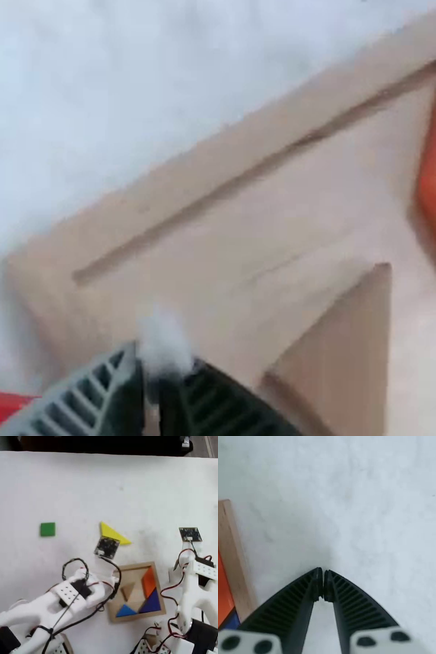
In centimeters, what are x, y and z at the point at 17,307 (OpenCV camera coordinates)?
(-4.1, 1.8, 13.3)

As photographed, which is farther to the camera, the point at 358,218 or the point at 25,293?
the point at 358,218

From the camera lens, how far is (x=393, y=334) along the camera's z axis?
15.2 centimetres

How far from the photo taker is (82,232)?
136 millimetres

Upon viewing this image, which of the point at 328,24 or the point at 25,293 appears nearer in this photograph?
the point at 25,293

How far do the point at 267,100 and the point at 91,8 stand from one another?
0.144 ft

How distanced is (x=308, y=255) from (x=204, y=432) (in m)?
0.058

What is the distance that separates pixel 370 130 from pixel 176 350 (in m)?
0.074

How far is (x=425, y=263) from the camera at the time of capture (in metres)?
0.156

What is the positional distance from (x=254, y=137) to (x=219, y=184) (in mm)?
13

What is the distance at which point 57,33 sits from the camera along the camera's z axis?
142 millimetres

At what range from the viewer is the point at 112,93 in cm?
14.3

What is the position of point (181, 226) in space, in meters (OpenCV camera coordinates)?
(-0.008, 0.002, 0.143)

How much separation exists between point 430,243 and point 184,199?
5.9 centimetres

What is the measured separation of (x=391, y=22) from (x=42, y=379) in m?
0.115

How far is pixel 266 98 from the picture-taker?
15.2 centimetres

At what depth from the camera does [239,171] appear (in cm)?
14.6

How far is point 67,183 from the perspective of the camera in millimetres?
138

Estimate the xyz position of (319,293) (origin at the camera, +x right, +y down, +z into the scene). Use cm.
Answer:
(2.3, 1.7, 14.8)

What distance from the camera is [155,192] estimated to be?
141 mm

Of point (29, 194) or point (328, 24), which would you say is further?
point (328, 24)
